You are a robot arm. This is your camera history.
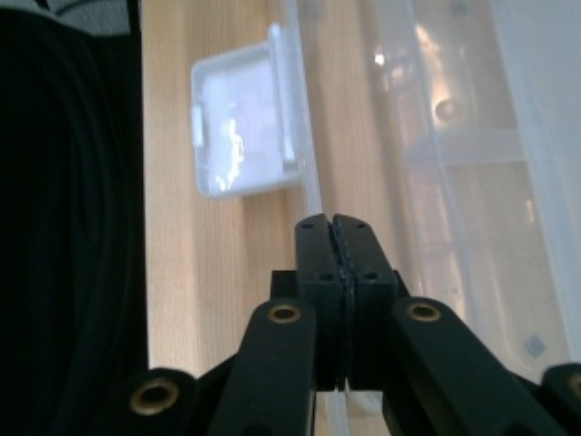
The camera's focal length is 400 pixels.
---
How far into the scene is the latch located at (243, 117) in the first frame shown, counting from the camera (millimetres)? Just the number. 187
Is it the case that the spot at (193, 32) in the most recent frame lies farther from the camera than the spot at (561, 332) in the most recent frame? yes
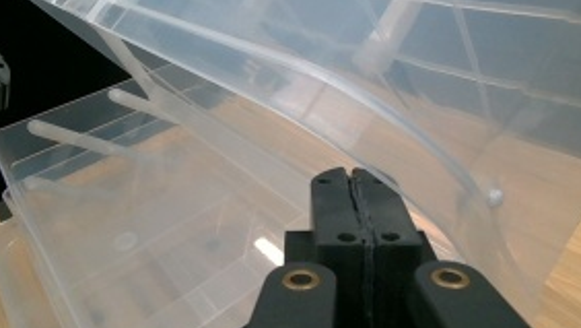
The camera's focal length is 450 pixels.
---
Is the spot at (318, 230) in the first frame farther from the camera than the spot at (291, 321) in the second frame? yes
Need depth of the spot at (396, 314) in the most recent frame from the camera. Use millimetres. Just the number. 78
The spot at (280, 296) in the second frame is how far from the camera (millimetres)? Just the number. 65
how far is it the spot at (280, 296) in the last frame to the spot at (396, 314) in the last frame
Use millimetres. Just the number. 25
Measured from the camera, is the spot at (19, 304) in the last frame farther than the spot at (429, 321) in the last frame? yes
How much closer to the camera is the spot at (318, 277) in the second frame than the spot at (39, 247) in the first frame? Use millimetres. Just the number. 147
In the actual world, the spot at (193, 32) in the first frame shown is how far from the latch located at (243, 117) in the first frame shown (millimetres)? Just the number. 130
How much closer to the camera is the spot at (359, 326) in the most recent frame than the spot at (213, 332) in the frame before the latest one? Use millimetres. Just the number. 153
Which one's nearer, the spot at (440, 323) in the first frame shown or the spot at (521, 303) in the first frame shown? spot at (440, 323) in the first frame shown
